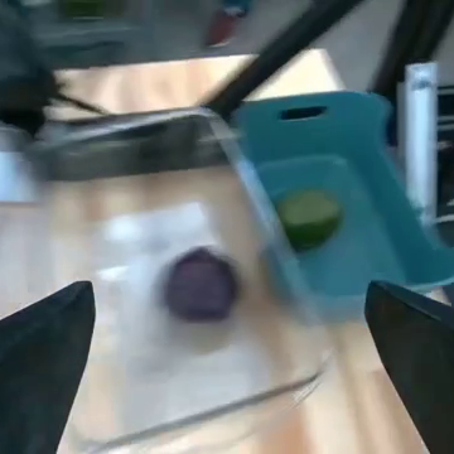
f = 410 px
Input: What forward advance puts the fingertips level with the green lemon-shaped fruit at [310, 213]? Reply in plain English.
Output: To be level with the green lemon-shaped fruit at [310, 213], the gripper must still advance 229 mm.
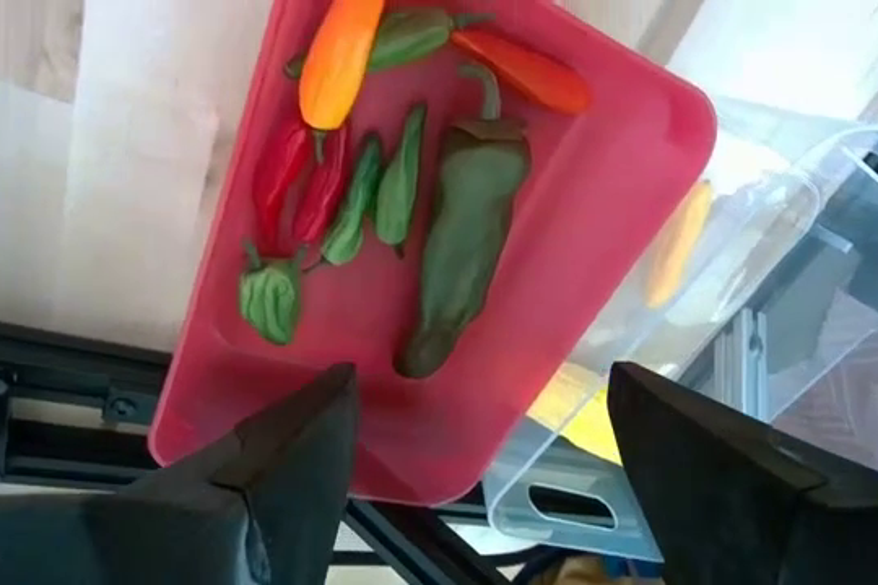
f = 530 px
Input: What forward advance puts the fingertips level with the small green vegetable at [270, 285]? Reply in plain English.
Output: To be level with the small green vegetable at [270, 285], the gripper must still advance 90 mm.
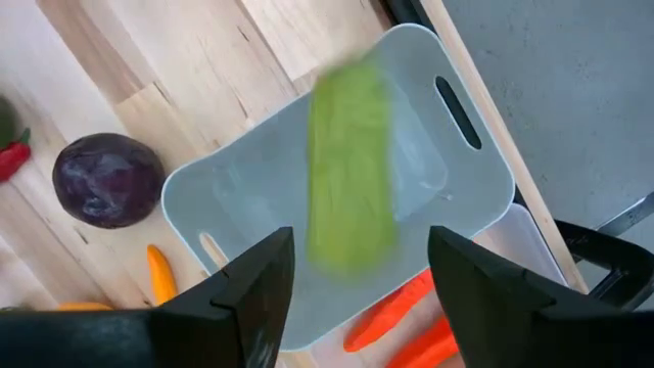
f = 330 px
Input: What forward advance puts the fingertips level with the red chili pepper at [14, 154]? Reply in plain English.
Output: To be level with the red chili pepper at [14, 154], the gripper must still advance 144 mm.
